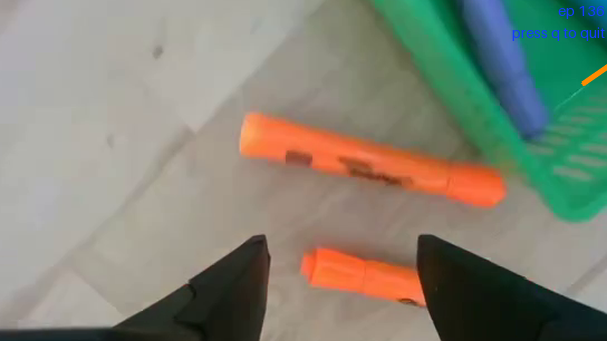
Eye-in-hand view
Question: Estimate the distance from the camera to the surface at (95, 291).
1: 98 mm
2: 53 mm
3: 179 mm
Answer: 3: 179 mm

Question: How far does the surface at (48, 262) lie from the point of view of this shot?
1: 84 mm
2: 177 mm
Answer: 2: 177 mm

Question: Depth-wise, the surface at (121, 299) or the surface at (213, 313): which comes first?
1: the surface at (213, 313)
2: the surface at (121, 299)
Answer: 1: the surface at (213, 313)

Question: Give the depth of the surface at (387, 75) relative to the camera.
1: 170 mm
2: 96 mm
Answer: 1: 170 mm

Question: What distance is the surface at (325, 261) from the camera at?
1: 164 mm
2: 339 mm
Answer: 1: 164 mm

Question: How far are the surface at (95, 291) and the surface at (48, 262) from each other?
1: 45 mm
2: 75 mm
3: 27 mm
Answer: 3: 27 mm

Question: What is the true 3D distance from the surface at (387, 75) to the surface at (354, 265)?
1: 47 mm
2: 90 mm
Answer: 2: 90 mm

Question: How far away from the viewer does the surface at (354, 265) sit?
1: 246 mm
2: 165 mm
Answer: 2: 165 mm

